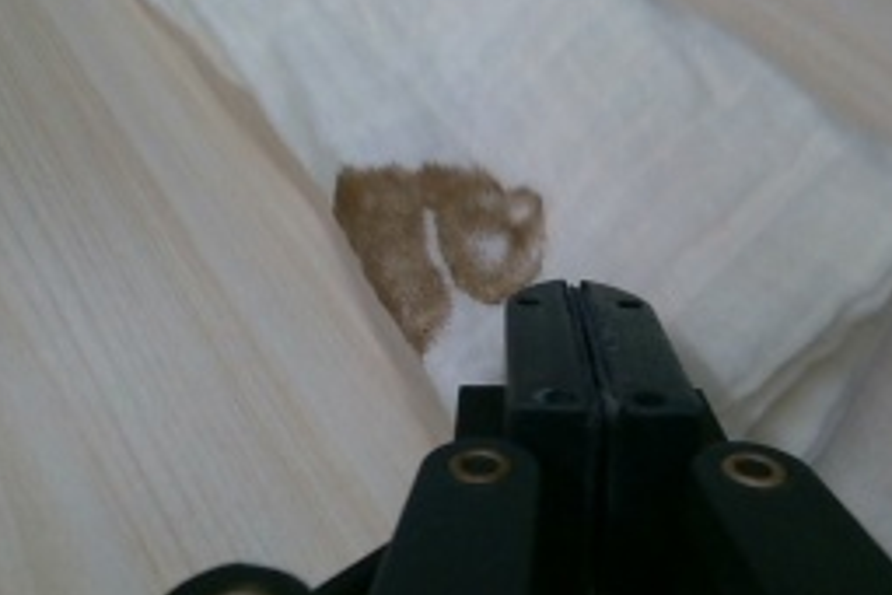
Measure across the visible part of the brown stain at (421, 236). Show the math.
True size: about 2.9 cm
Edge pixels: (366, 272), (501, 184)
Apparent size = sqrt((501 - 366)^2 + (272 - 184)^2) = 161 px
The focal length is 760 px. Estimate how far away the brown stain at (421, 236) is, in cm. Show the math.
Distance = focal length * true size / apparent size = 760 * 2.9 / 161 = 13.7 cm
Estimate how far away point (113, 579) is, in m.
0.119
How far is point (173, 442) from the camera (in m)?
0.127
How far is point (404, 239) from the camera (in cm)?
13.6
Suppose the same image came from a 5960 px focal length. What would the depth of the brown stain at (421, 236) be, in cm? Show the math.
Distance = focal length * true size / apparent size = 5960 * 2.9 / 161 = 107.4 cm
